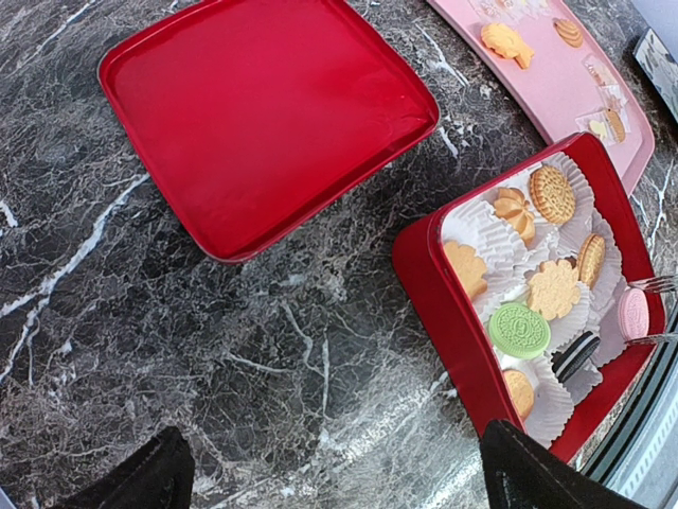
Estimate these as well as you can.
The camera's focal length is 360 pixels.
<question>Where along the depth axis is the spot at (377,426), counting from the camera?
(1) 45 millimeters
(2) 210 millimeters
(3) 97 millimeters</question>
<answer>2</answer>
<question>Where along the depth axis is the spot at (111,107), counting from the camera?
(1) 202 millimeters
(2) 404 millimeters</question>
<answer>1</answer>
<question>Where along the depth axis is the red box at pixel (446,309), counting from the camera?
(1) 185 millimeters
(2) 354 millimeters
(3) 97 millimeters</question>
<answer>1</answer>
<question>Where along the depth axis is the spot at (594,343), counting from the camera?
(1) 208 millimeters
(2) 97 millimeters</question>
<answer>1</answer>
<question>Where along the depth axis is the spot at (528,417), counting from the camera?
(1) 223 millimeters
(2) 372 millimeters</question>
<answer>1</answer>
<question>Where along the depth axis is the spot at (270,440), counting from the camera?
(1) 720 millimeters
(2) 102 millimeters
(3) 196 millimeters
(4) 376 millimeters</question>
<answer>3</answer>
